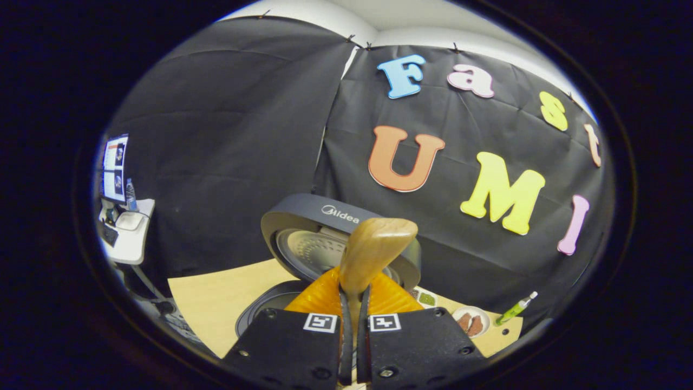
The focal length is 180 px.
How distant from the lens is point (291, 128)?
0.716m

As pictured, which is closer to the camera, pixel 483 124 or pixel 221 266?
pixel 483 124

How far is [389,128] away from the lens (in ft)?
2.344

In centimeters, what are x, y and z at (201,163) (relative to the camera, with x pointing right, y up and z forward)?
(-61.5, 16.8, 51.6)

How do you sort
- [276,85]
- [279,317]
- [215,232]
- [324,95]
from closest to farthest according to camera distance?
[279,317] < [276,85] < [215,232] < [324,95]

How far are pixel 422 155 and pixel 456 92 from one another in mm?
421

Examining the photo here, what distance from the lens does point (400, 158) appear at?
70.8 cm

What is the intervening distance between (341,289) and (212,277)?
0.499m

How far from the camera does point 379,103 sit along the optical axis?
0.719m

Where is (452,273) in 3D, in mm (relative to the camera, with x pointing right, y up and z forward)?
(473, -385, 608)

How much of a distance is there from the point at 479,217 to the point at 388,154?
50.7cm

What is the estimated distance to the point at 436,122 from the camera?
2.011ft

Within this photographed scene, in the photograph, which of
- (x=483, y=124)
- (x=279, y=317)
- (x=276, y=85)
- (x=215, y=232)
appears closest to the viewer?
(x=279, y=317)

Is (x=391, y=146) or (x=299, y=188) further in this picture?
(x=299, y=188)

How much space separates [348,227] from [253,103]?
2.517ft

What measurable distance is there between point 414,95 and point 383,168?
44.9 centimetres

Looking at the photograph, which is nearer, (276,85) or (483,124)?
(483,124)

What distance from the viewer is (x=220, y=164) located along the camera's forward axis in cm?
57.6

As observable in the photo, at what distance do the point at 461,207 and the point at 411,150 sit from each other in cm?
34.7

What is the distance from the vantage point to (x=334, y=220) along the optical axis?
13.9cm

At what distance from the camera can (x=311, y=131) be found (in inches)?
30.74

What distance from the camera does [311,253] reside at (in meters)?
0.225

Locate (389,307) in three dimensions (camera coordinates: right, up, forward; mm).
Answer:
(24, -71, 79)
